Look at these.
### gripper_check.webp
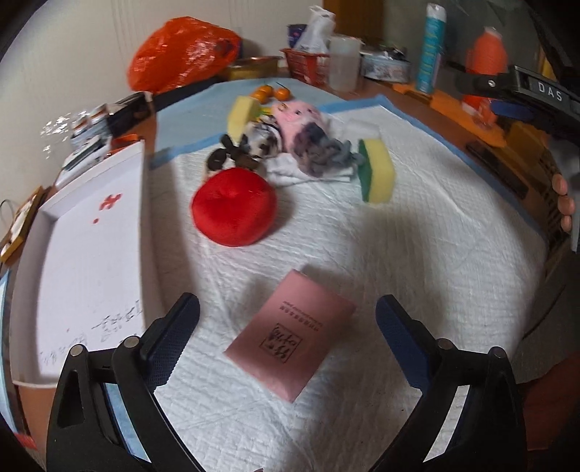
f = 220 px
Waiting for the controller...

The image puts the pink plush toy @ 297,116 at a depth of 225 mm.
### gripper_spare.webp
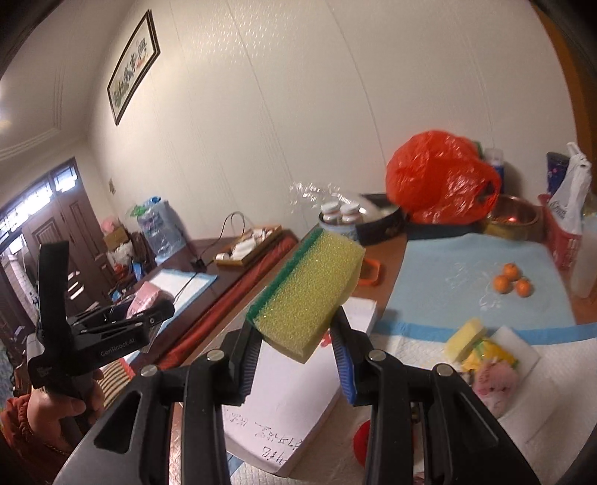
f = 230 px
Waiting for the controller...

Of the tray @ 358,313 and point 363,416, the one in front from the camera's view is point 363,416.
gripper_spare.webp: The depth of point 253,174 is 1007 mm.
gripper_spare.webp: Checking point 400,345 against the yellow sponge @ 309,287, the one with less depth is the yellow sponge @ 309,287.
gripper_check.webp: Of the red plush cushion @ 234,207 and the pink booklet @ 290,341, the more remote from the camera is the red plush cushion.
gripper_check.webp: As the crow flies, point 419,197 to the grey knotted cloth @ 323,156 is 133 mm.
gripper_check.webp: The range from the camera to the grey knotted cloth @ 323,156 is 185 mm.
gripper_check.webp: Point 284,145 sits 237 mm from the camera.
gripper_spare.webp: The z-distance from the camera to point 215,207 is 1287 mm.
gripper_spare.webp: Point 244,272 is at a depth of 854 mm.
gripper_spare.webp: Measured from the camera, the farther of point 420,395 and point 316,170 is point 316,170.
